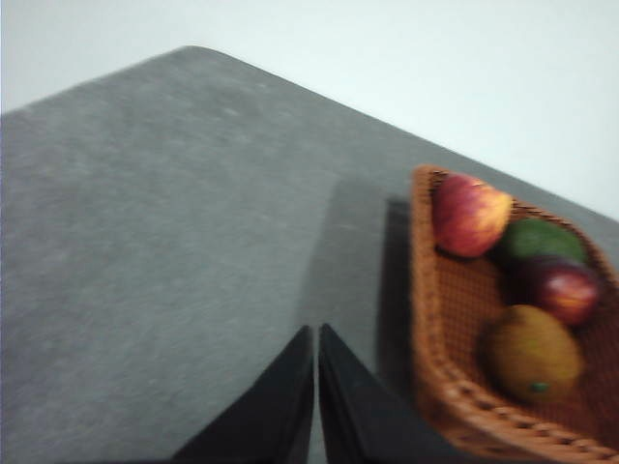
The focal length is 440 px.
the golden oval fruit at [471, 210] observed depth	37.8 cm
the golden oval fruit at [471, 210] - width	6.5 cm
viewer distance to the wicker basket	36.1 cm
